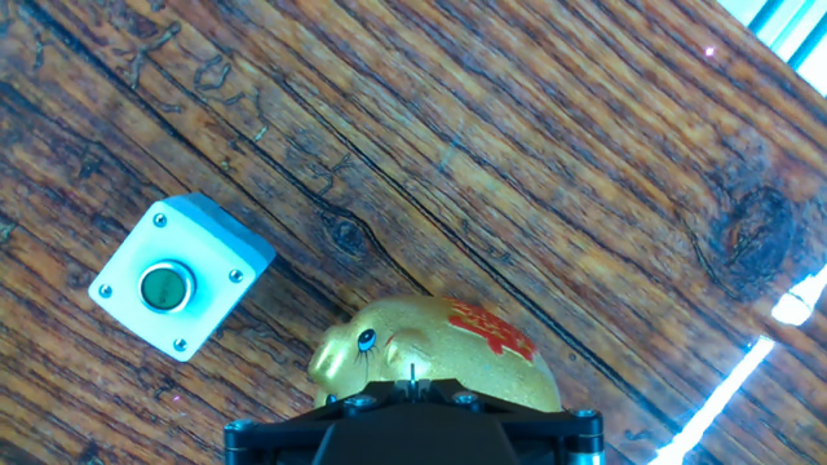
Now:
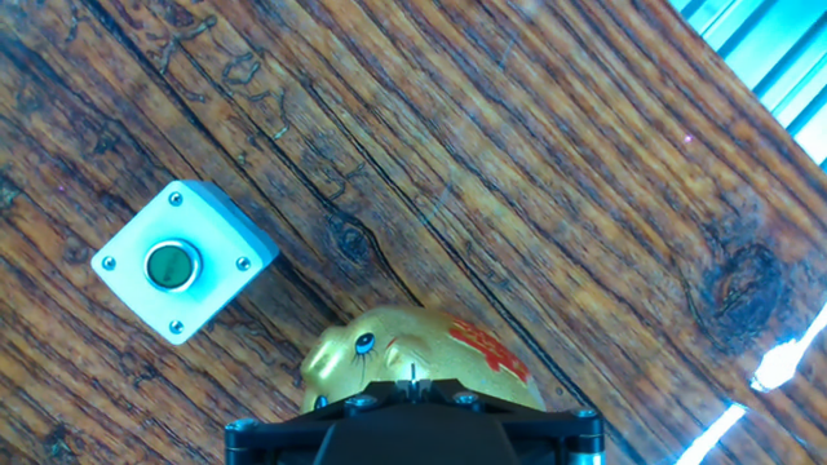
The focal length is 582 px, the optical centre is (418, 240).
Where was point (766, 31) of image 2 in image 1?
out of view
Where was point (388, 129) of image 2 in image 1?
[369, 116]
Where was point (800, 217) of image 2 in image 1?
[809, 153]
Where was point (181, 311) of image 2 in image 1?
[182, 330]
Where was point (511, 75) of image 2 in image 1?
[489, 43]
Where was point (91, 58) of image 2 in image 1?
[61, 82]
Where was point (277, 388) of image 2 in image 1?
[293, 385]
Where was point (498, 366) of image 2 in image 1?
[501, 348]
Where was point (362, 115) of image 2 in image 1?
[340, 105]
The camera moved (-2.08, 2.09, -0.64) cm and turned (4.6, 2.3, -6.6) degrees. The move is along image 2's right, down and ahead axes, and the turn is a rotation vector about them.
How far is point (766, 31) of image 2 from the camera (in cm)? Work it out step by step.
In image 1: out of view, so can't triangulate
Depth ≈ 43.7 cm
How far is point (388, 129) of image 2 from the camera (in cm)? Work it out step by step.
In image 1: (369, 116)
Lens distortion: small
With the camera's turn undone = (369, 116) rotated by (-4.6, -2.3, 6.6) degrees = (358, 158)
Shift in x = 358 − 388 = -30 px
Pixels from centre = 358 − 418 = -60 px
Depth = (focal length × move right − pixels from centre × move ahead) ÷ shift = (582 × (-2.08) − (-60) × (-0.64)) ÷ (-30) = (-1210.56 − 38.4) ÷ (-30) = -1248.96 ÷ (-30) = 41.6 cm
